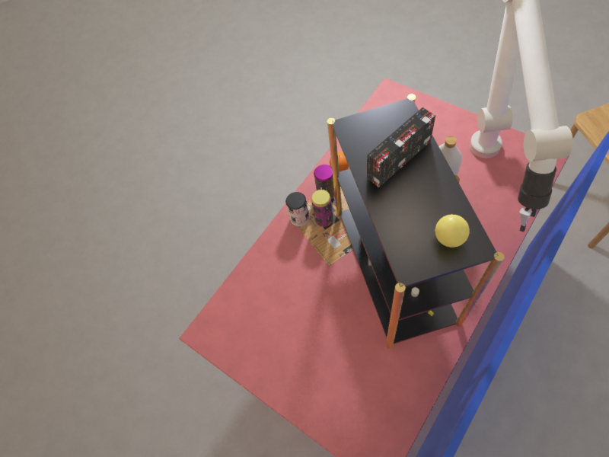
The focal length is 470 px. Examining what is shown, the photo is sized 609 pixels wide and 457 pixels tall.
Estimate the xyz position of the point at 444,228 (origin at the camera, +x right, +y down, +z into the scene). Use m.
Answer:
(0.280, -0.001, 0.933)

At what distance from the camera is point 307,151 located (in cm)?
256.7

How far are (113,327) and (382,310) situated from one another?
1408 mm

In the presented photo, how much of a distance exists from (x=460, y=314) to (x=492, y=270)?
33.1 centimetres

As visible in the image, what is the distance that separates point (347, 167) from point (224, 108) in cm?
141.3

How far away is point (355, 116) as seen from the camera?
46.10 inches

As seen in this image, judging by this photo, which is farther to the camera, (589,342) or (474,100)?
(474,100)

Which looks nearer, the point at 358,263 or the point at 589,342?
the point at 358,263

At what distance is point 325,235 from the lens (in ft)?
5.067

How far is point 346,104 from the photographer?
8.837 feet

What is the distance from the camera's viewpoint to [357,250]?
1.494 m

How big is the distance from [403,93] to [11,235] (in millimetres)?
2157

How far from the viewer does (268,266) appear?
4.971 feet

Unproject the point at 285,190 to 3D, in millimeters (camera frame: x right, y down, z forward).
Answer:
(-102, -198, 2461)

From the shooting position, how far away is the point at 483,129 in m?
1.510

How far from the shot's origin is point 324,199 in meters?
1.442

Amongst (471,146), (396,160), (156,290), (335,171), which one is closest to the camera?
(396,160)
